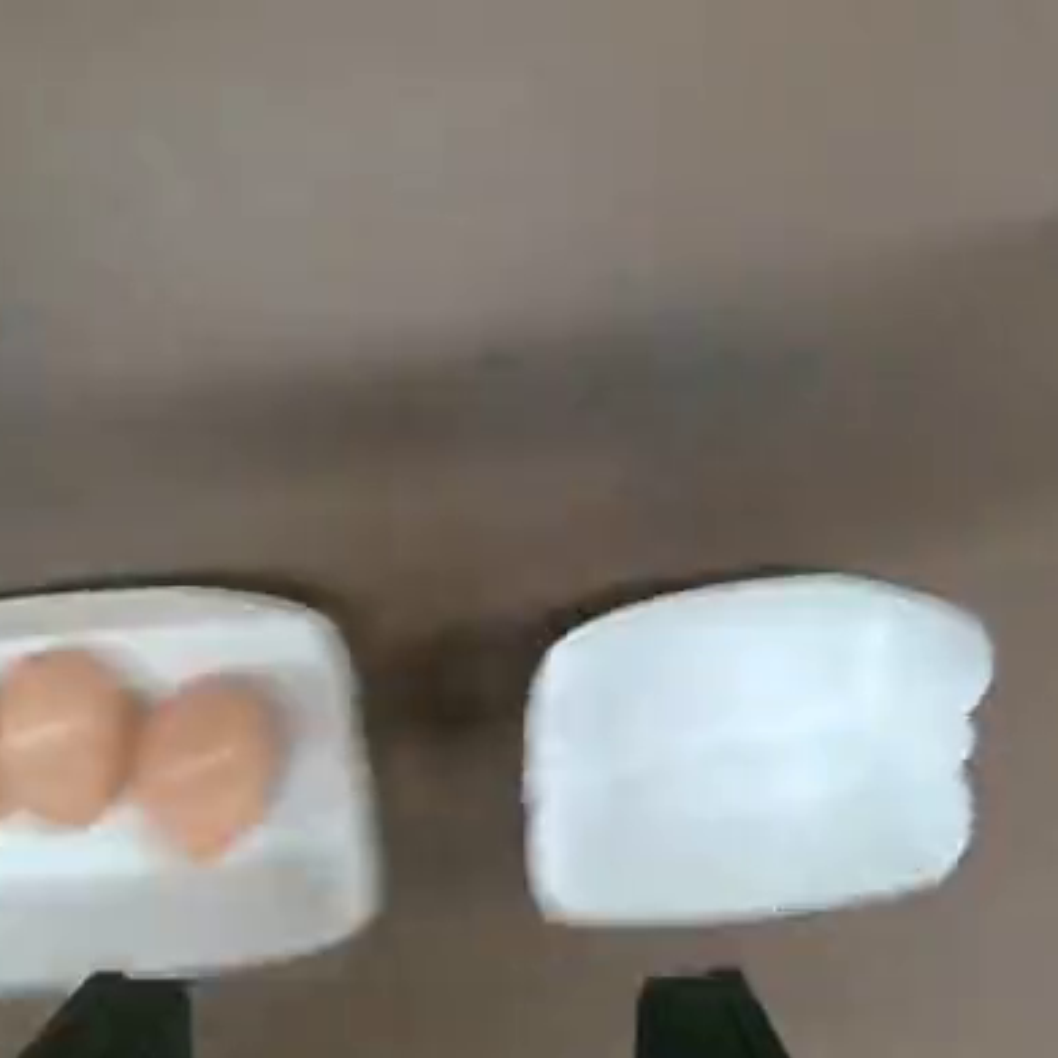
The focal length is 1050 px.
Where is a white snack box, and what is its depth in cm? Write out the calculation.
Position in the image: (752, 744)
Edges: (525, 762), (974, 736)
Span in pixels = sqrt((974 - 525)^2 + (762 - 736)^2) = 450 px
Physical span ≈ 14.6 cm
Depth = focal length * physical span / span in pixels = 1050 * 14.6 / 450 = 34.1 cm
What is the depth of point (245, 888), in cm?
33.3
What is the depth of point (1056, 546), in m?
0.353
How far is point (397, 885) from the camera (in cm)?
36.8
